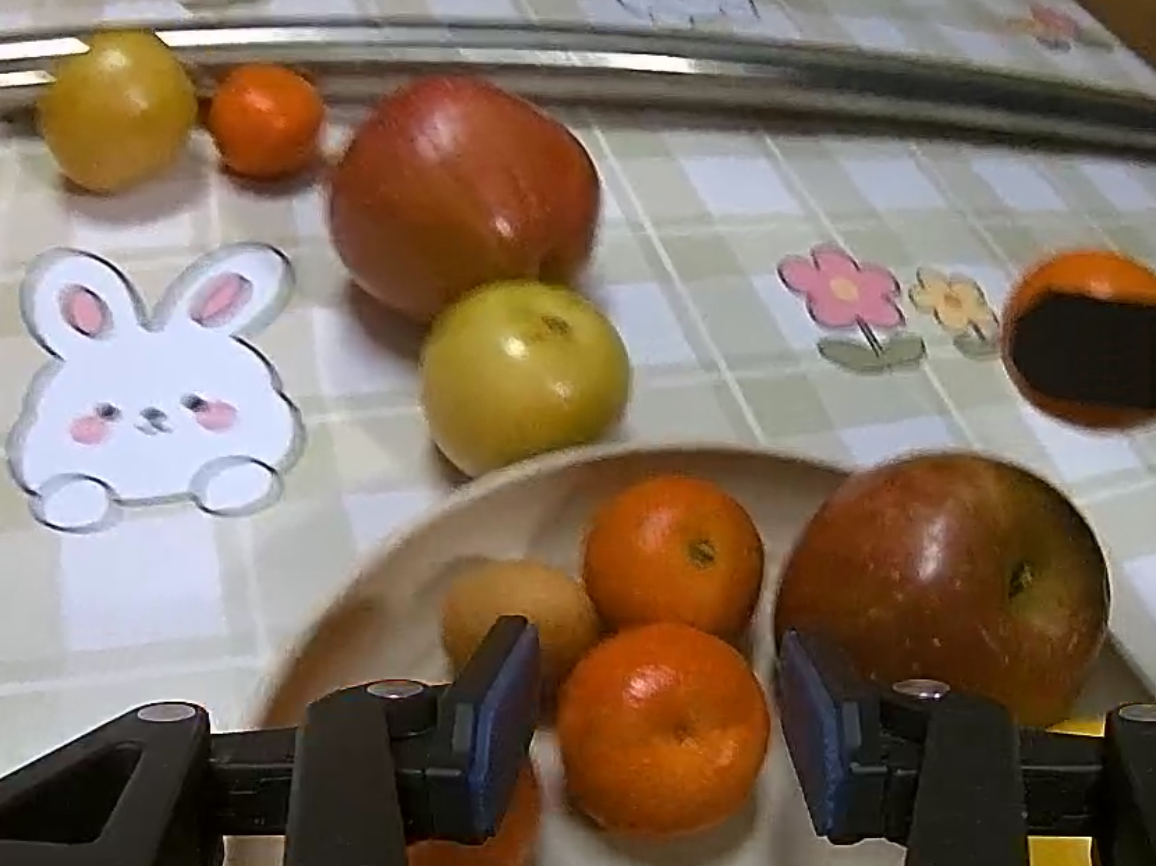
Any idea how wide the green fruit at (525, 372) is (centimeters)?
4.6 cm
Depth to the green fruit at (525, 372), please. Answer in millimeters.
218 mm
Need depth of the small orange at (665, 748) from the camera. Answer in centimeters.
16.8 cm
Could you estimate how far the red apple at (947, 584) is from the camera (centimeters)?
17.5 cm
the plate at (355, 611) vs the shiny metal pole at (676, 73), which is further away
The shiny metal pole
